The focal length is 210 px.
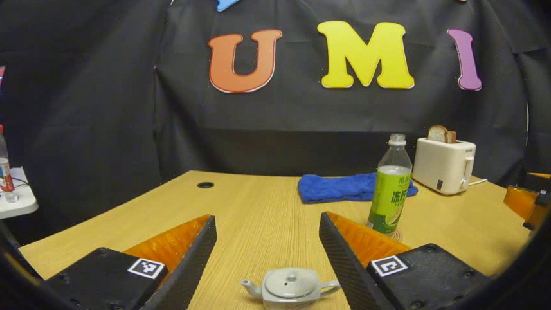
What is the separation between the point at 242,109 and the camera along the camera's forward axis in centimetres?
69.0

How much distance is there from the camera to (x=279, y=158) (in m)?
0.69

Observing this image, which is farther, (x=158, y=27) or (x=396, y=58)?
(x=158, y=27)

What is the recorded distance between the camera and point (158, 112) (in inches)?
29.79

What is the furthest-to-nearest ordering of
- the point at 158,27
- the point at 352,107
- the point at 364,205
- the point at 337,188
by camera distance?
the point at 158,27, the point at 352,107, the point at 337,188, the point at 364,205

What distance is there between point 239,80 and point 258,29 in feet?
0.84

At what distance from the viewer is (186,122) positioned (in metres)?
0.76

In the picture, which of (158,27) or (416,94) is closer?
(416,94)

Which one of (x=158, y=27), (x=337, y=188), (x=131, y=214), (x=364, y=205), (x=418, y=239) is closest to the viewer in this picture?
(x=418, y=239)

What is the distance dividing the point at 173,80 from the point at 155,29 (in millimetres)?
341

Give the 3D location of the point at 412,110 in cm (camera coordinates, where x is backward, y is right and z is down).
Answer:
(-55.3, 46.1, -15.2)

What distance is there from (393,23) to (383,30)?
6.5 cm

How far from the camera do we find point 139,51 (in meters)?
0.62

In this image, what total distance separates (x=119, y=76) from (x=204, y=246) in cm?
83.2

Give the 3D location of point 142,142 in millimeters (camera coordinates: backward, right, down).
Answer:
(-713, -550, -43)

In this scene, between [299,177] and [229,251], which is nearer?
[229,251]

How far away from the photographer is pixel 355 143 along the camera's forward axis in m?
0.62

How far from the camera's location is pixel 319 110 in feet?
2.07

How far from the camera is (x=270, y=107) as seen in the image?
2.189ft

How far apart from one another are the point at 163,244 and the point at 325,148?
0.60 m

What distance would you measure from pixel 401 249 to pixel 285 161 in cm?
60.4

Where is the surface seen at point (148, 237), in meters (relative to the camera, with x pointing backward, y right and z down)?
(-0.288, -0.224, 0.178)

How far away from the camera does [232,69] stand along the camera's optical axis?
0.69m
